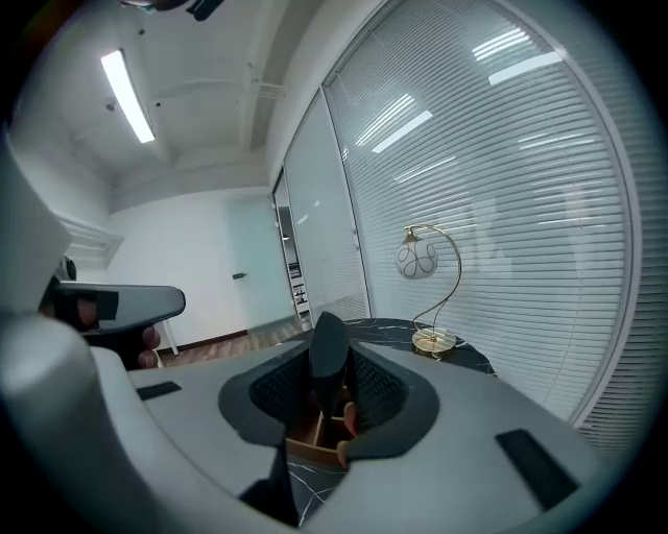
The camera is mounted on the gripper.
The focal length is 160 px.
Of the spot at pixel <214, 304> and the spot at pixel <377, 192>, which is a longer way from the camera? the spot at pixel <214, 304>
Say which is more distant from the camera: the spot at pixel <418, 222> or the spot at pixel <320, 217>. the spot at pixel <320, 217>
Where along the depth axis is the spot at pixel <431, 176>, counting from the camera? about 19.2 in
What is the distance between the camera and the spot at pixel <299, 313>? about 112.7 in
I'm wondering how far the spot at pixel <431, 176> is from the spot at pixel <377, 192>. about 11.0 in
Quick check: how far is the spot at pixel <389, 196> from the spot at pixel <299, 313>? about 105.6 in
